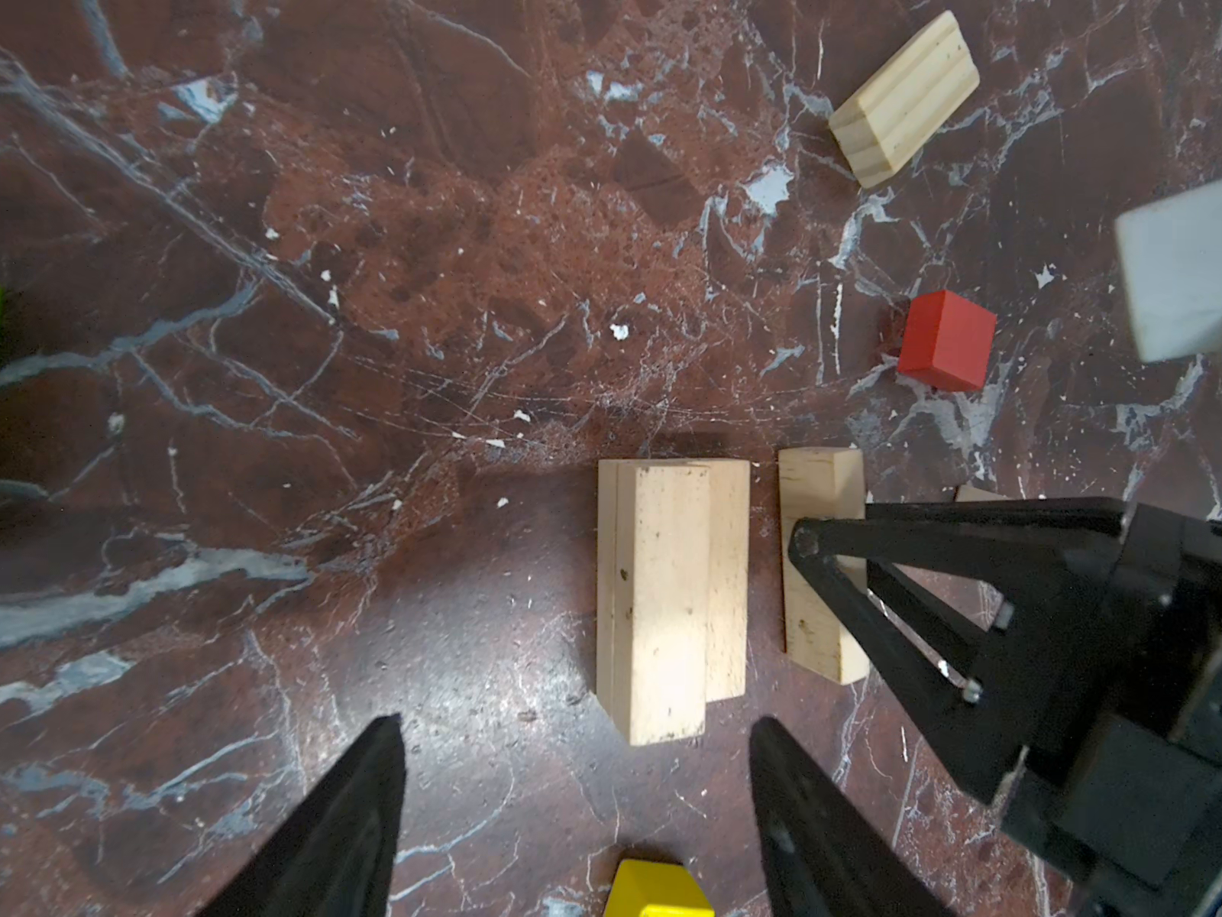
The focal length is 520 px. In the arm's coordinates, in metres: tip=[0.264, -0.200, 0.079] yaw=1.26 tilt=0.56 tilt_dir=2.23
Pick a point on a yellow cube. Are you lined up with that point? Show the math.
Yellow cube: pixel (659, 889)
Where the gripper would land: (501, 628)
Offset right in the picture ≈ 0.050 m
Offset up in the picture ≈ -0.085 m
Picture right, in the arm's axes = (cos(yaw), sin(yaw)) = (cos(1.26), sin(1.26)) = (0.306, 0.952)
Picture up, in the arm's axes = (-sin(yaw), cos(yaw)) = (-0.952, 0.306)
Move = offset right · picture right + offset up · picture up = 0.050 · (0.306, 0.952) + (-0.085) · (-0.952, 0.306) = (0.096, 0.022) m
Target = tip + move = (0.264, -0.200) + (0.096, 0.022) = (0.360, -0.178) m
Length of the move = √(0.096² + 0.022²) = 0.098 m
Lined up (within 0.02 m)? 0.098 ≥ 0.02, so no
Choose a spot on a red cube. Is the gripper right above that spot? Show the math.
Red cube: pixel (947, 341)
Where the gripper would land: (501, 628)
Offset right in the picture ≈ 0.171 m
Offset up in the picture ≈ 0.092 m
Picture right, in the arm's axes = (cos(yaw), sin(yaw)) = (cos(1.26), sin(1.26)) = (0.306, 0.952)
Picture up, in the arm's axes = (-sin(yaw), cos(yaw)) = (-0.952, 0.306)
Move = offset right · picture right + offset up · picture up = 0.171 · (0.306, 0.952) + 0.092 · (-0.952, 0.306) = (-0.035, 0.191) m
Target = tip + move = (0.264, -0.200) + (-0.035, 0.191) = (0.229, -0.009) m
Length of the move = √((-0.035)² + 0.191²) = 0.194 m
Lined up (within 0.02 m)? 0.194 ≥ 0.02, so no
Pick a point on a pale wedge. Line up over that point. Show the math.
Pale wedge: pixel (903, 100)
Where the gripper would land: (501, 628)
Offset right in the picture ≈ 0.145 m
Offset up in the picture ≈ 0.171 m
Picture right, in the arm's axes = (cos(yaw), sin(yaw)) = (cos(1.26), sin(1.26)) = (0.306, 0.952)
Picture up, in the arm's axes = (-sin(yaw), cos(yaw)) = (-0.952, 0.306)
Move = offset right · picture right + offset up · picture up = 0.145 · (0.306, 0.952) + 0.171 · (-0.952, 0.306) = (-0.118, 0.190) m
Target = tip + move = (0.264, -0.200) + (-0.118, 0.190) = (0.146, -0.010) m
Length of the move = √((-0.118)² + 0.190²) = 0.224 m
Already lined up (within 0.02 m)? 0.224 ≥ 0.02, so no
